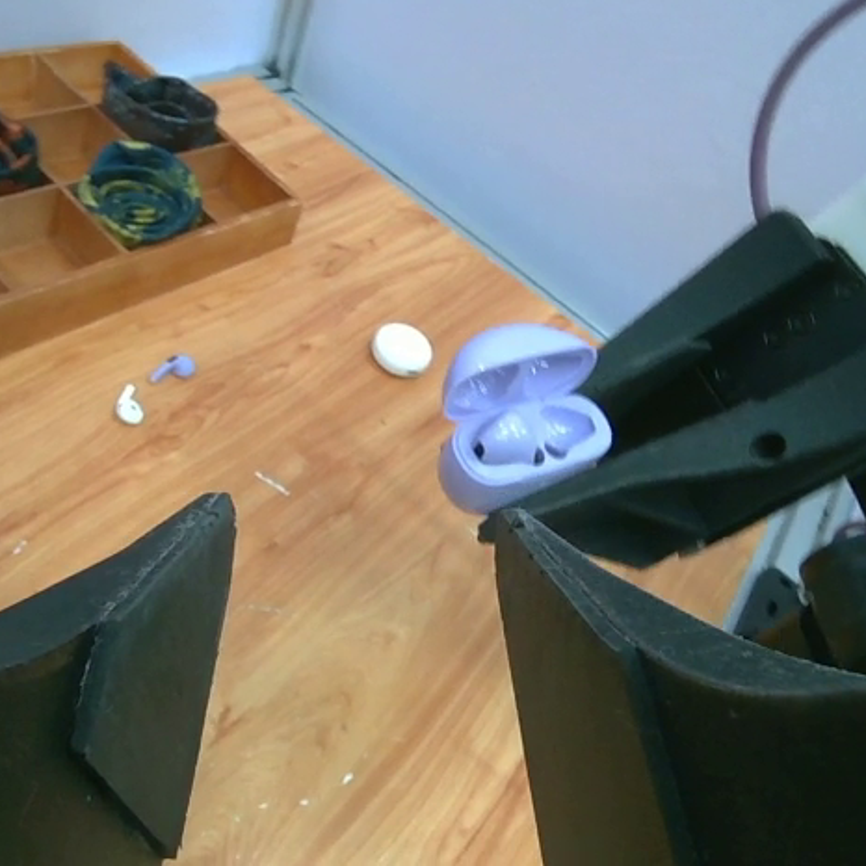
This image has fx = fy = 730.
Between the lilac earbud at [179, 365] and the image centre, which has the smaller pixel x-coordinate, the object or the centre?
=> the object
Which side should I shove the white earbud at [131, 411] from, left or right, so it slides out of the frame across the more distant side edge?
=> left
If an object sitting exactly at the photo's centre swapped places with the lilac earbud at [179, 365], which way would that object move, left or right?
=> left
